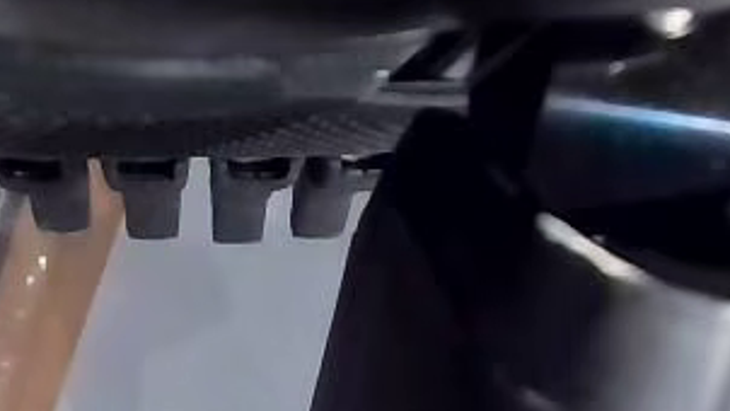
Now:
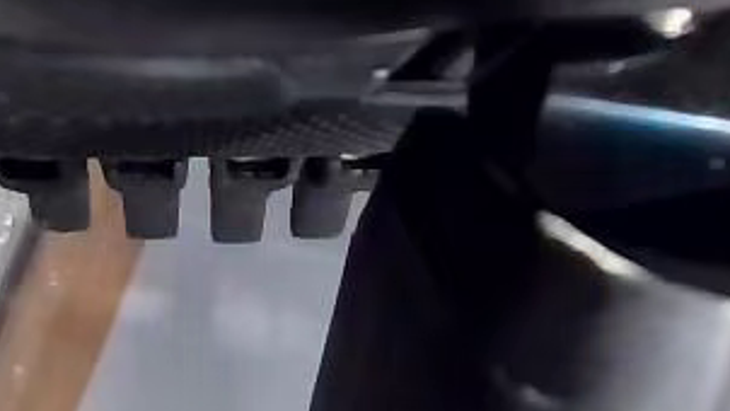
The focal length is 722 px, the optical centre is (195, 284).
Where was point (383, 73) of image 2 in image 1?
on the gripper
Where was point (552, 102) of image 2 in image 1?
on the gripper
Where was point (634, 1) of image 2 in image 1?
on the gripper
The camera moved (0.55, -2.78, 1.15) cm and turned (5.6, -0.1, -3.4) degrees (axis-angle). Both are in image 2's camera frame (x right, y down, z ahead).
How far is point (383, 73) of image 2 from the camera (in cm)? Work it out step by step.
Same point in image 1: it moves with the camera, so can't triangulate
Depth by eye ≈ 5.7 cm
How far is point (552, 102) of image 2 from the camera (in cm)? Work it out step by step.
Same point in image 1: it moves with the camera, so can't triangulate
Depth by eye ≈ 5.2 cm
